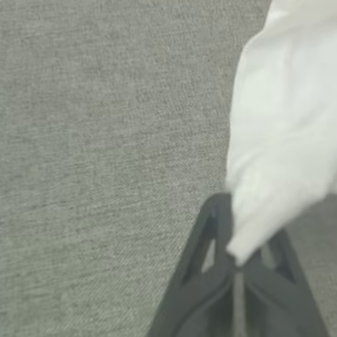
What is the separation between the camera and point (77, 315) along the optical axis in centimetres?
14.2

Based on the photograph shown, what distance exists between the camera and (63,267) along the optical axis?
0.492 ft

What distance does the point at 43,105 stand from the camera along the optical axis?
0.617 ft

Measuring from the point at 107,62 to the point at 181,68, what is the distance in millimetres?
29

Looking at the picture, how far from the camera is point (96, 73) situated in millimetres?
195

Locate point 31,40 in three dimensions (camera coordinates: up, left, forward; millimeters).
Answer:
(53, 55, 212)

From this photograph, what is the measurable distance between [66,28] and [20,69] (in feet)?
0.09

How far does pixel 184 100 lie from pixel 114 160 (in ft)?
0.11

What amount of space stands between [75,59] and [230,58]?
61 millimetres

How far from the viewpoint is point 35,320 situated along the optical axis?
143 mm

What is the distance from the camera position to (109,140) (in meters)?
0.17

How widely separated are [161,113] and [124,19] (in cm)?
5.8

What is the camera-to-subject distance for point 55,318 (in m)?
0.14

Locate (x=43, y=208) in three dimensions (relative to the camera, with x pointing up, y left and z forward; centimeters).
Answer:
(-1.3, 3.9, 16.3)

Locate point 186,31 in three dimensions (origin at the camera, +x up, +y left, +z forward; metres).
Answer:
(0.057, -0.008, 0.203)

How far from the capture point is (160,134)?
173mm

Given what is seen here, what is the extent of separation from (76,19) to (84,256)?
11.3cm

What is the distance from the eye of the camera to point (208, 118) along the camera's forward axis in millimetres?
174
